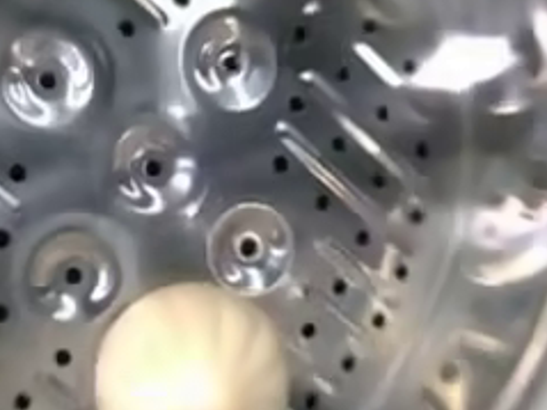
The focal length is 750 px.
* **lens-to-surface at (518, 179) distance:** 30 centimetres.
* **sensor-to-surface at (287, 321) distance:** 31 centimetres.
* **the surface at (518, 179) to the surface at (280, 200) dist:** 9 centimetres.
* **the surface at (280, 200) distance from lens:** 31 centimetres.
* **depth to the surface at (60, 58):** 28 centimetres.
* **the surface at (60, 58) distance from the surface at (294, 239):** 12 centimetres.
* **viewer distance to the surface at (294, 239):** 31 centimetres.
